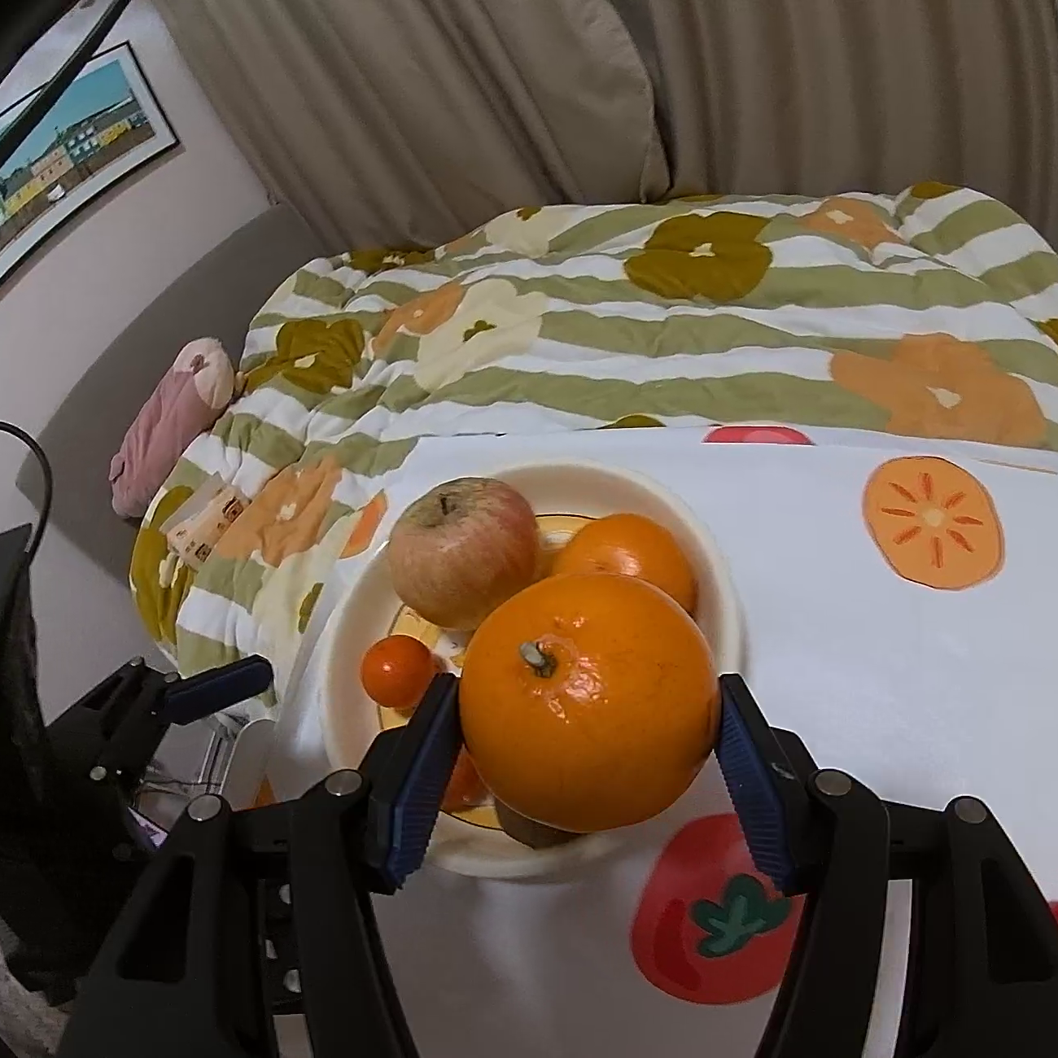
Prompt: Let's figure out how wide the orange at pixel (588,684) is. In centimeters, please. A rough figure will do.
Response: 5 cm

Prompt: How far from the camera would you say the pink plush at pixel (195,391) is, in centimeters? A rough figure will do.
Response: 70 cm

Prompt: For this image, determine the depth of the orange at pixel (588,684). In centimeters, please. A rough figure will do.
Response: 9 cm

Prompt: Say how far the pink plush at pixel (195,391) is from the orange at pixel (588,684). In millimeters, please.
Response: 1019 mm

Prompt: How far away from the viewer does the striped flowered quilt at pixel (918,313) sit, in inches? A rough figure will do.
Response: 20 in

